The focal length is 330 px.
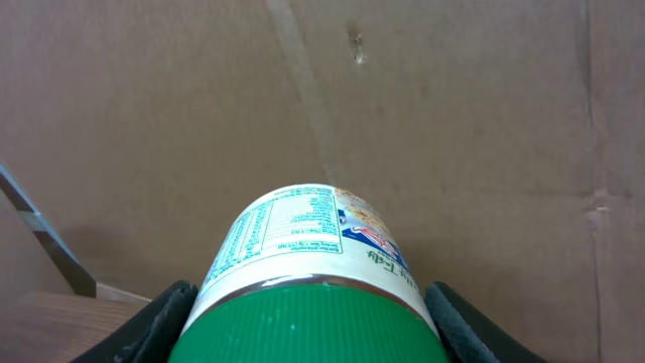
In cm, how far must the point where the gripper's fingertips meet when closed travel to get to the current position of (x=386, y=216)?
13.1

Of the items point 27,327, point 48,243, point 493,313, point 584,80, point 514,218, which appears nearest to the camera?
point 584,80

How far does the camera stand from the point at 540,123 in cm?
15.4

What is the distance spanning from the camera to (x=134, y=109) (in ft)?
0.922

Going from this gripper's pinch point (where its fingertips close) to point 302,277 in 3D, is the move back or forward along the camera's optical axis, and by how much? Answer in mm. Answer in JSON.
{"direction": "back", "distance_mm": 28}

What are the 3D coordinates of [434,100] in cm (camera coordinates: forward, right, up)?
(17.0, 6.0, 4.2)

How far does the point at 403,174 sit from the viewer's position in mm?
198

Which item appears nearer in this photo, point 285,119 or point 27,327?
point 285,119

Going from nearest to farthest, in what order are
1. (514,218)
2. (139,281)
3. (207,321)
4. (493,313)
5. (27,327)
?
(207,321)
(514,218)
(493,313)
(139,281)
(27,327)

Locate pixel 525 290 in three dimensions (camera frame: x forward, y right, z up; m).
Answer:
(0.198, 0.126, -0.068)

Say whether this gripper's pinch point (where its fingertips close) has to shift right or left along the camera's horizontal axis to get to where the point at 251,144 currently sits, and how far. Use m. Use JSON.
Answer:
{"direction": "left", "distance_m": 0.050}

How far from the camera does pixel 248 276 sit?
2.77 inches

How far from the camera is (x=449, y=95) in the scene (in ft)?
0.545

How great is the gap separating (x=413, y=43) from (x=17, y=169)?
1.851 feet

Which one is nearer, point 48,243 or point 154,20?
point 154,20

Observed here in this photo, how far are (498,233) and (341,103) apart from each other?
0.119 m

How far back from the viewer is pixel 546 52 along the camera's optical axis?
0.141 m

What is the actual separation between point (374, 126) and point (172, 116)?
0.168m

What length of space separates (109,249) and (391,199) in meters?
0.421

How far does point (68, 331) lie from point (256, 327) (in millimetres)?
563

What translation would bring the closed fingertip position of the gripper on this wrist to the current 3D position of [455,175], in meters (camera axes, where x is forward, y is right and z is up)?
(0.090, 0.077, 0.037)

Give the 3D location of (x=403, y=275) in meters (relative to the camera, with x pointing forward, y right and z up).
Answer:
(0.080, 0.021, -0.023)

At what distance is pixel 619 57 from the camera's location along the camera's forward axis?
13.2cm

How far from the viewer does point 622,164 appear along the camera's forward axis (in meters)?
0.148

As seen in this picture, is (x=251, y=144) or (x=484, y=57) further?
(x=251, y=144)

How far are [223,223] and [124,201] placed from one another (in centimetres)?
14.6

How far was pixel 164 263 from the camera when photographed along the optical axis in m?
0.390
